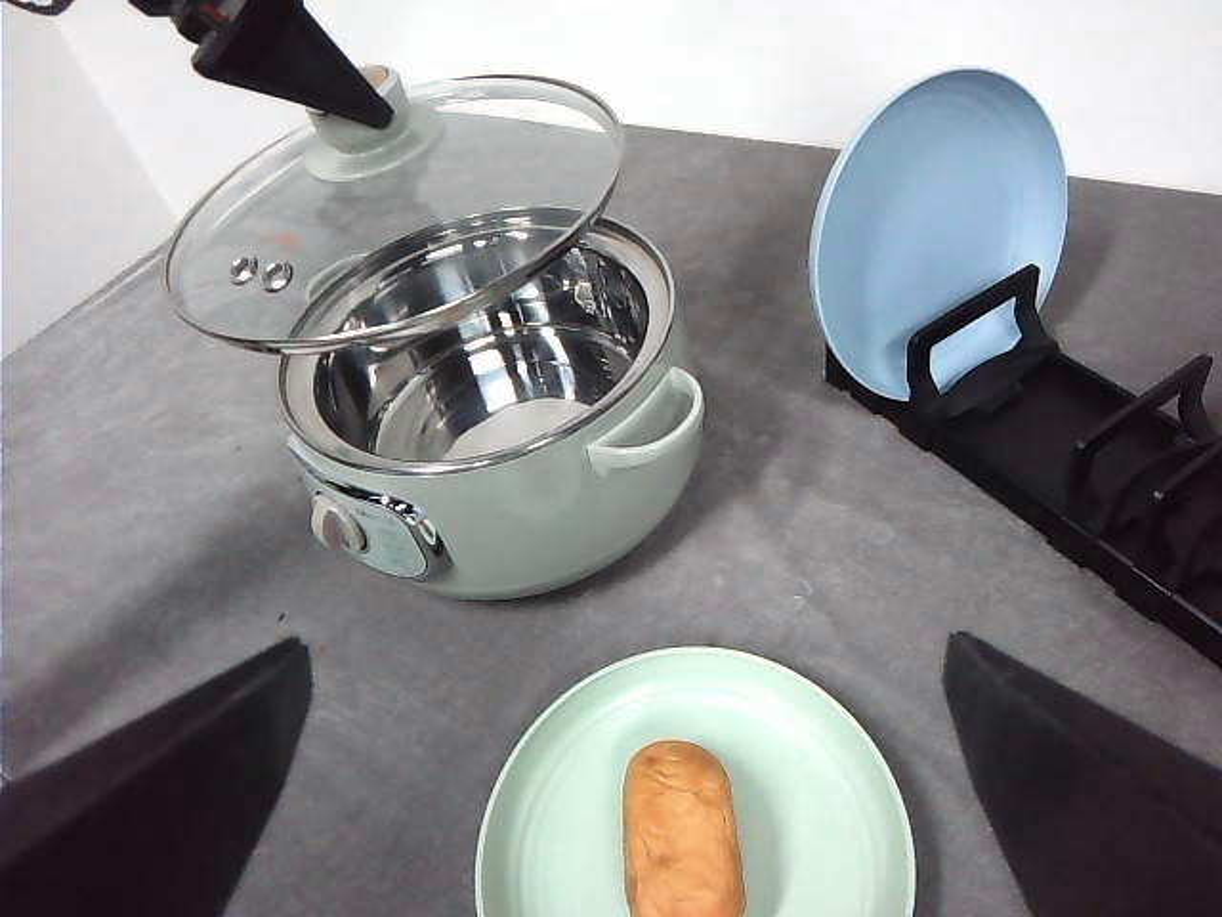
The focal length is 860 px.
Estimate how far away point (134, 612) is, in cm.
58.1
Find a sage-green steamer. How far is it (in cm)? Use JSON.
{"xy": [518, 518], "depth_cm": 45.8}
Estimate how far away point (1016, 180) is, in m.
0.561
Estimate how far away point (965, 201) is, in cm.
55.8
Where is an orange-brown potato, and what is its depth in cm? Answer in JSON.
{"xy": [686, 828], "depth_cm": 36.8}
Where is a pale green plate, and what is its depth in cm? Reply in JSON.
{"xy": [556, 824], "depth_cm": 43.1}
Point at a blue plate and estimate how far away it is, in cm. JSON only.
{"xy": [946, 201], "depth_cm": 55.2}
